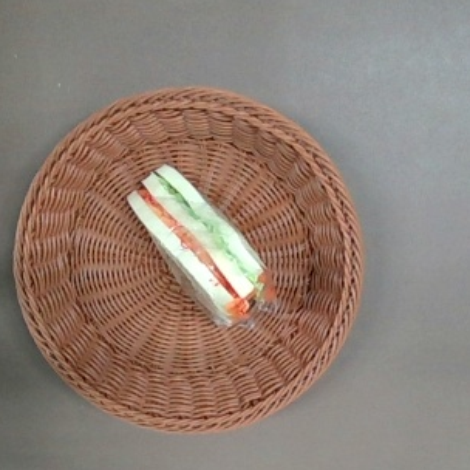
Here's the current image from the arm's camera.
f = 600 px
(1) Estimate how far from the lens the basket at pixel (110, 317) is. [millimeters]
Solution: approximately 561 millimeters
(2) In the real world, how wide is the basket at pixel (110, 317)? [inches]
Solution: approximately 11.5 inches
